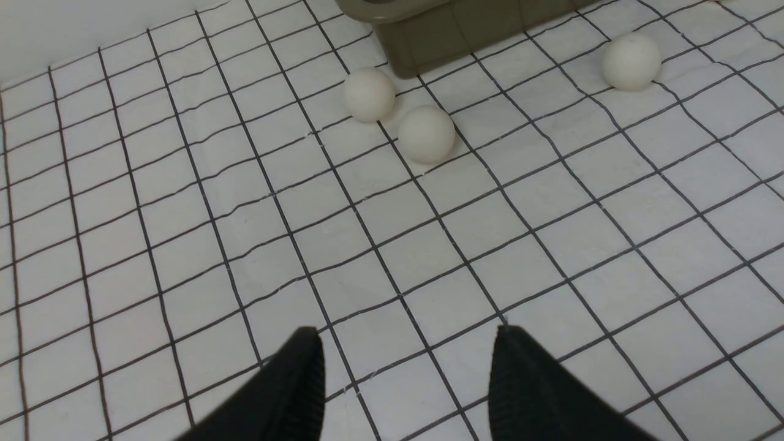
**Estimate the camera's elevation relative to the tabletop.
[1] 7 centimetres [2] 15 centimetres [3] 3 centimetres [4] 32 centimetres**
4

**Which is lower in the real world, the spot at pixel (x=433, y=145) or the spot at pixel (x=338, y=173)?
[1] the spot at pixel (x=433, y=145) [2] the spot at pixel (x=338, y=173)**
2

